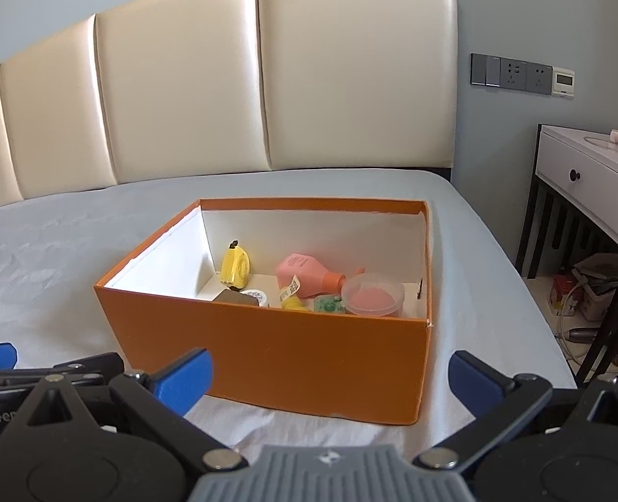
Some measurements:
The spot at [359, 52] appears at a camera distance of 76.4 cm.
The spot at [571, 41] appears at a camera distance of 72.8 cm.
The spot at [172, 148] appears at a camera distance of 92.3 cm.
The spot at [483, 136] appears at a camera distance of 91.2 cm.
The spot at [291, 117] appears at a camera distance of 86.0 cm.
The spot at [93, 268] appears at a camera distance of 58.9 cm.
